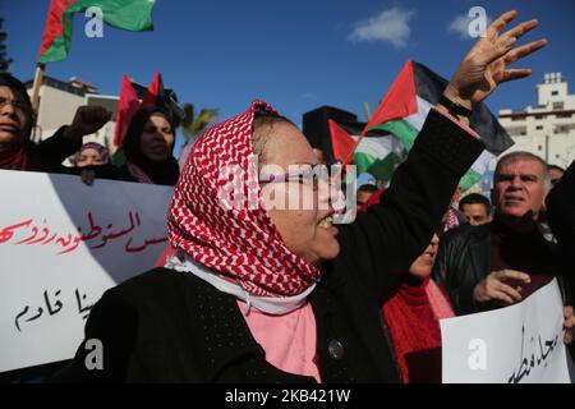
How far are the point at (242, 134) and the black coat at (340, 302) from each other (cm)? Answer in a sentence.
Answer: I'd say 33.0cm.
How far are the palestinian flag at (419, 105) and the point at (445, 127) from each other (cm)? Answer in a sentence.
Answer: I'd say 179.1cm.
How far are the eyeglasses at (299, 177) and the person wearing red scarf at (285, 253) from each other (cm)? Answer in a sentence.
Answer: I'd say 13.4cm.
How far are the red and white checkered headscarf at (234, 228) and the point at (68, 294) from each other (cm)? Answer in a sentence.
Answer: I'd say 69.4cm.
Along the viewing direction, how far away is the black coat at (340, 302) (cm)? Tell me briefly.
Answer: Roughly 100.9cm.
